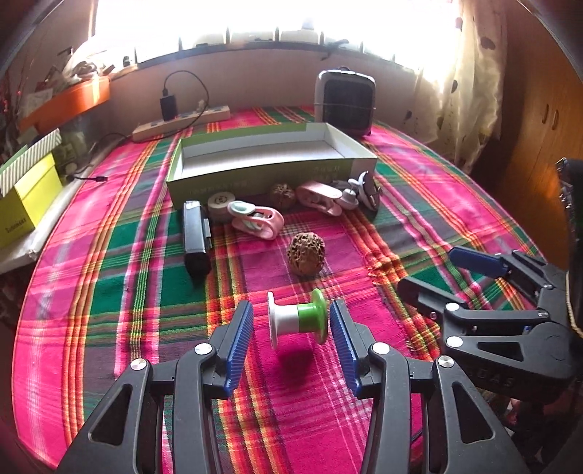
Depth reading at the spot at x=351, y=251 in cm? Roughly 18.6 cm
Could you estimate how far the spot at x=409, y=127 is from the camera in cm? Roughly 70.7 cm
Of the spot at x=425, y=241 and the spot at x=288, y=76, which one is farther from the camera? The spot at x=288, y=76
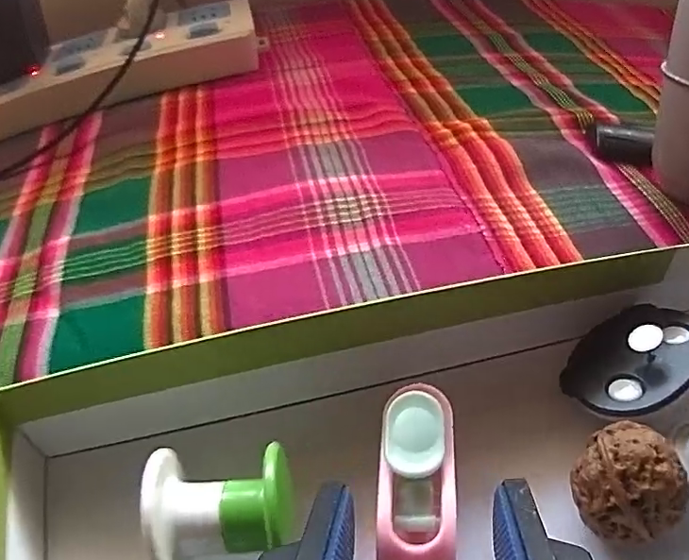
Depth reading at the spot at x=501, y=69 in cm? Roughly 32.2 cm
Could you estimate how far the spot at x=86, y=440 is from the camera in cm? Roughly 15.3 cm
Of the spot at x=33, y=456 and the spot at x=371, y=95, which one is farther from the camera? The spot at x=371, y=95
